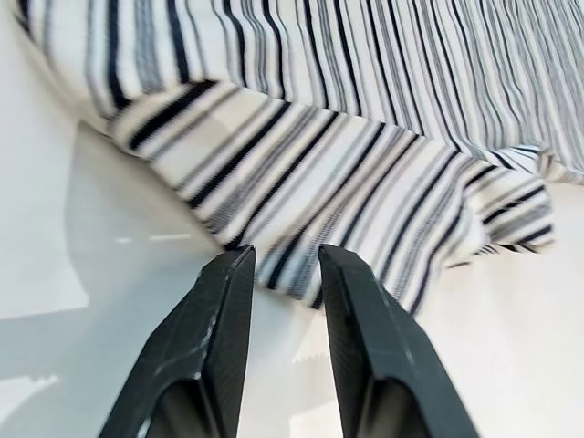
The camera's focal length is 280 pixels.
Which sits further from the lens, the spot at column 183, row 301 or the spot at column 246, row 30?
Answer:
spot at column 246, row 30
Range to the spot at column 395, row 151? Use centimetres. Digits only.
Answer:
13.0
Which one is deeper in the image, the spot at column 474, row 26 or the spot at column 69, row 107?
Answer:
spot at column 474, row 26
